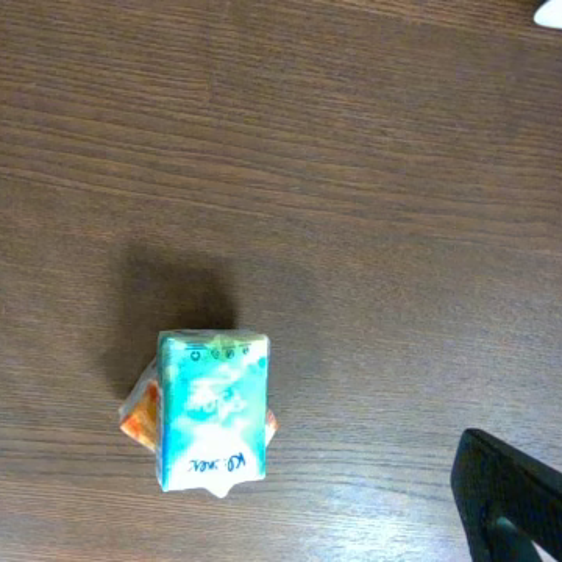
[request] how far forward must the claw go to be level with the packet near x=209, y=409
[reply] 118 mm
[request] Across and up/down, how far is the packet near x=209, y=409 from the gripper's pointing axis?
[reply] Right: 2 mm, down: 87 mm
